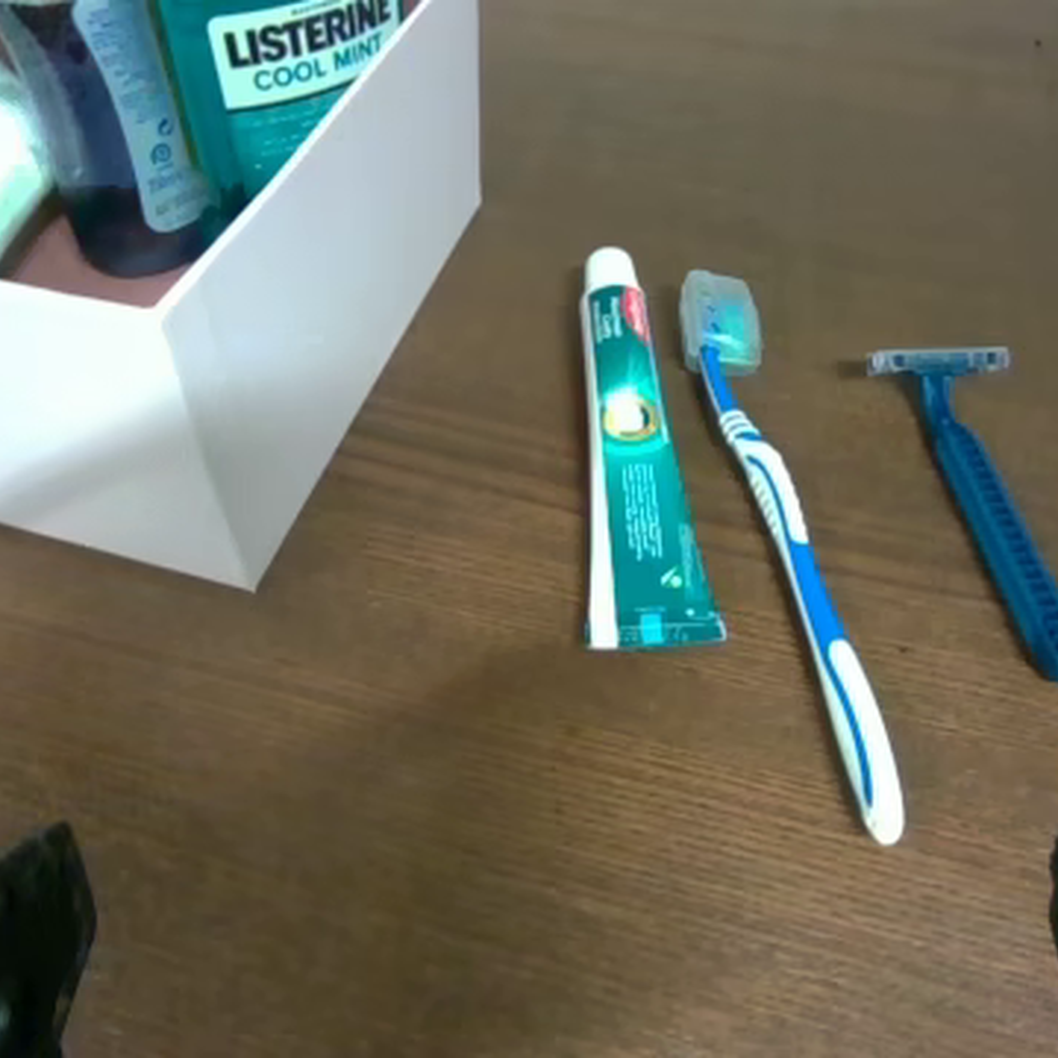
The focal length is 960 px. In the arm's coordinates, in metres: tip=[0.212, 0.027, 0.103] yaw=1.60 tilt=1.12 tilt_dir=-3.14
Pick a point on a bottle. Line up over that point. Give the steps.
Bottle: pixel (80, 42)
Spot straight below the gripper: below the picture
Offset right in the picture ~ -0.130 m
Offset up in the picture ~ 0.238 m
Picture right, in the arm's axes = (cos(yaw), sin(yaw)) = (cos(1.60), sin(1.60)) = (-0.029, 1.000)
Picture up, in the arm's axes = (-sin(yaw), cos(yaw)) = (-1.000, -0.029)
Move = offset right * picture right + offset up * picture up = -0.130 * (-0.029, 1.000) + 0.238 * (-1.000, -0.029) = (-0.234, -0.137) m
New position = tip + move = (0.212, 0.027) + (-0.234, -0.137) = (-0.022, -0.110) m
Distance to move = sqrt((-0.234)**2 + (-0.137)**2) = 0.271 m
Already lined up (within 0.02 m)? 0.271 >= 0.02, so no
